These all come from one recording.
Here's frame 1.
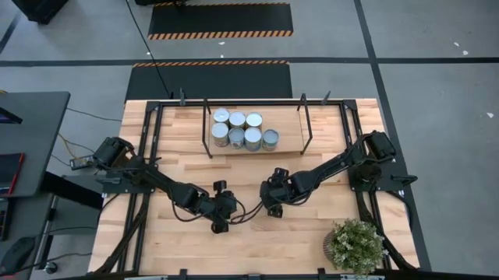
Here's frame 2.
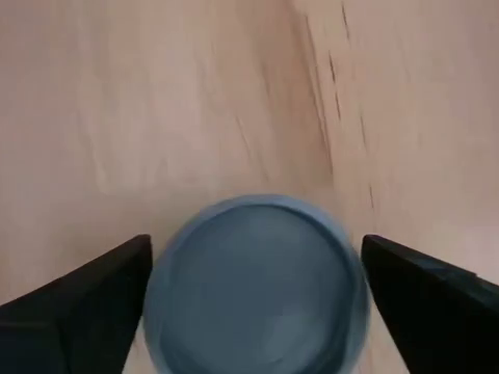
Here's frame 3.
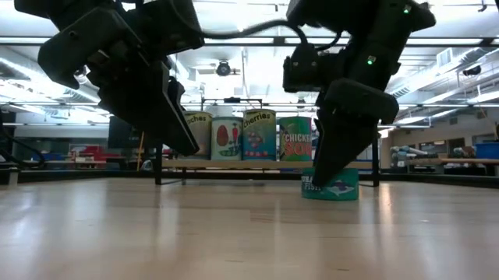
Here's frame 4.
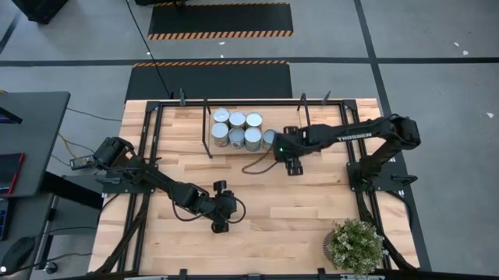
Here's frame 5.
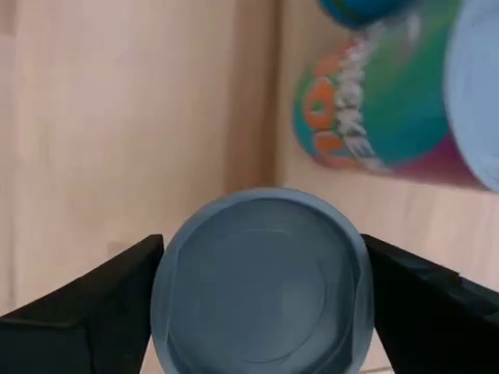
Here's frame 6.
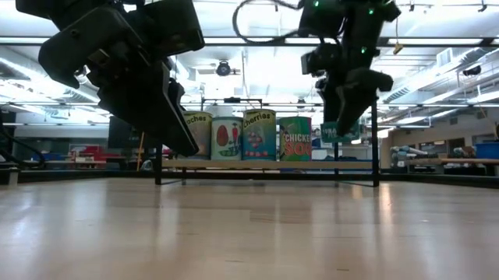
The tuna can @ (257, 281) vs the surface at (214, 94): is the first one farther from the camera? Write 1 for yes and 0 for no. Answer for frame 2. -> 0
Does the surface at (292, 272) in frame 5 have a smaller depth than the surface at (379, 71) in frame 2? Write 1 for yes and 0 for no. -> 1
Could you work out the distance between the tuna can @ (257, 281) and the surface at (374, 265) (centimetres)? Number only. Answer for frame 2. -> 3.5
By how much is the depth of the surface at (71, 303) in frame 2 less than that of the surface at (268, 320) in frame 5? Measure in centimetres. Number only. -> 3.7
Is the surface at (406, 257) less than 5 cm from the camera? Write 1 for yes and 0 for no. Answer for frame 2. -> 0
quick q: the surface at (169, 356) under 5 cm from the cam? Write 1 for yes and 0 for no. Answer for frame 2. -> 0
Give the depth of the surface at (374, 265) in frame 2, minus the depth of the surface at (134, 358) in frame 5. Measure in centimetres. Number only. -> 2.2
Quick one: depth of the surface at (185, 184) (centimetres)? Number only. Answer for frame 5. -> 20.1
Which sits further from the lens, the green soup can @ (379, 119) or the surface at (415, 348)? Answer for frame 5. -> green soup can @ (379, 119)
